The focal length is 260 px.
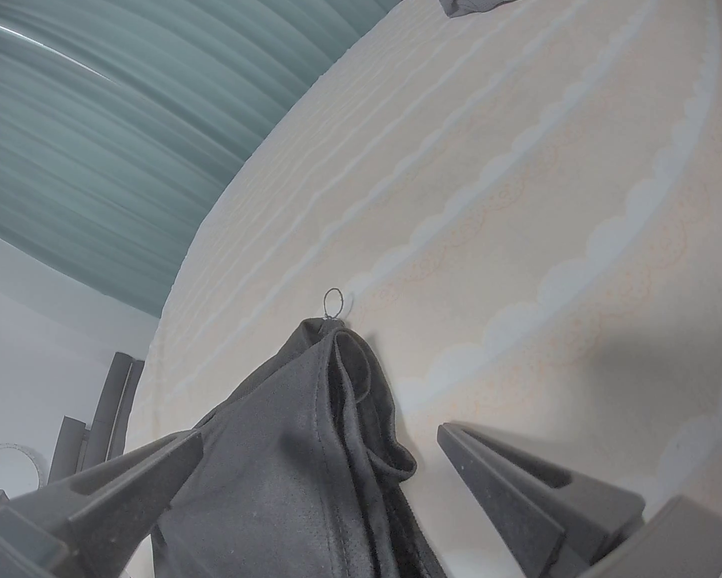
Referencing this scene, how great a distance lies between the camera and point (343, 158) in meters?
0.29

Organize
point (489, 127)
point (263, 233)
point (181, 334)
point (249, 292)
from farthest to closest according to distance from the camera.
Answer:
point (181, 334), point (263, 233), point (249, 292), point (489, 127)

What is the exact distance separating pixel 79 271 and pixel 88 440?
1365mm

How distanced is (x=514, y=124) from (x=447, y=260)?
0.11 m

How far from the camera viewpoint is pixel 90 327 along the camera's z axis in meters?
1.36

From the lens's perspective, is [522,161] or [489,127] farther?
[489,127]

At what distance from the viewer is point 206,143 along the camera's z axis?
1218mm

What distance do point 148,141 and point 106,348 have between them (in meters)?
1.63

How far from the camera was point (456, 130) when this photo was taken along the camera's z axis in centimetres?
17.8

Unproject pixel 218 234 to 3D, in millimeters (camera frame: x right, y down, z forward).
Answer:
(-376, -150, 620)

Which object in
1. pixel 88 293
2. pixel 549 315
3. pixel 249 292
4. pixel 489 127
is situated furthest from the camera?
pixel 88 293

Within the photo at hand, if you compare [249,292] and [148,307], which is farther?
[148,307]

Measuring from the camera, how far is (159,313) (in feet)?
6.27

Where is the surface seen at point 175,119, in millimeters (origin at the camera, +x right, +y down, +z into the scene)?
(-981, -973, 1063)

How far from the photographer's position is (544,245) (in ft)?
0.34

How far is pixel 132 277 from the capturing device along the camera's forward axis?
159.7 cm

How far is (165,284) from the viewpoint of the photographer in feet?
5.74

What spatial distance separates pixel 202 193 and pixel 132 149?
53.3cm

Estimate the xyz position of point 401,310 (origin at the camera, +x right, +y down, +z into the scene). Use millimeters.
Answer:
(22, 11, 140)

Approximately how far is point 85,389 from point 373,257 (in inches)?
104.60

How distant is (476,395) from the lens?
96mm

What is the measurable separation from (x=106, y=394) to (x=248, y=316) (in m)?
2.14
